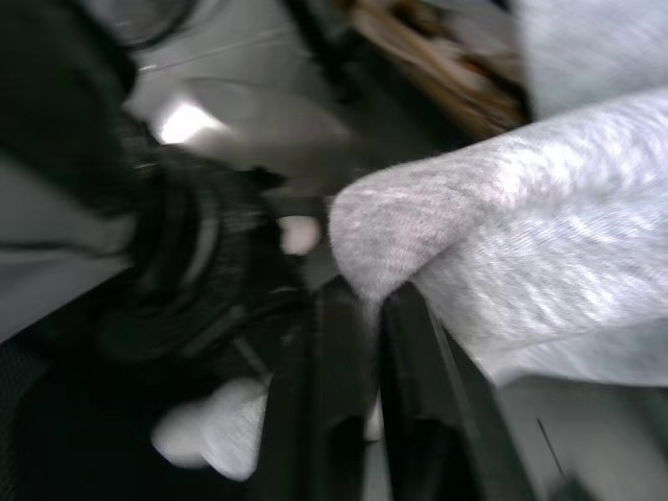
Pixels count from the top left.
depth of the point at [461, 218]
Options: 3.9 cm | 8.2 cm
8.2 cm

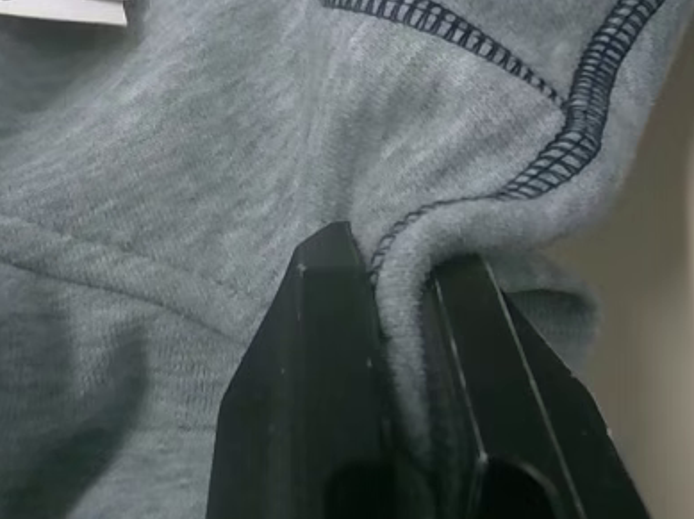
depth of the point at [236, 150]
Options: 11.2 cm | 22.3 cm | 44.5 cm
11.2 cm

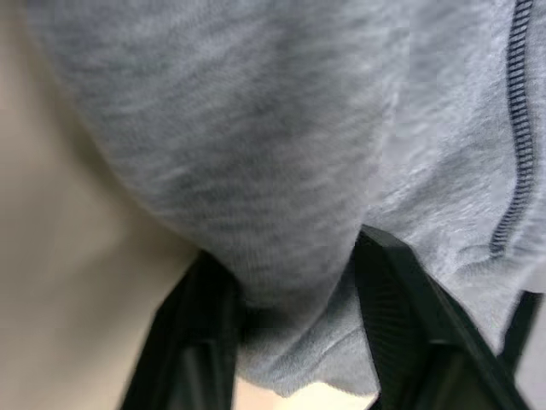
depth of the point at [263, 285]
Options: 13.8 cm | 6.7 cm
6.7 cm

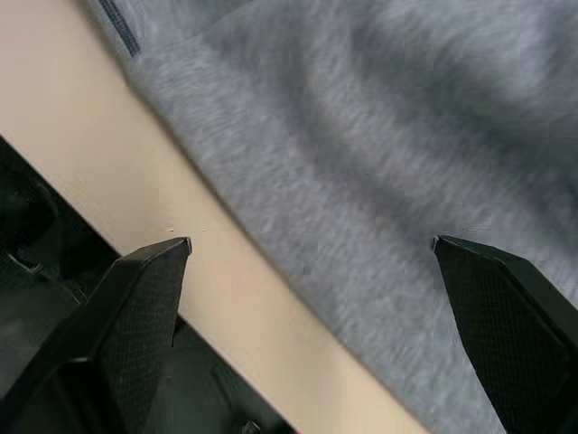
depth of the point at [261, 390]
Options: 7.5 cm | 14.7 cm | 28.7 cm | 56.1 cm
14.7 cm

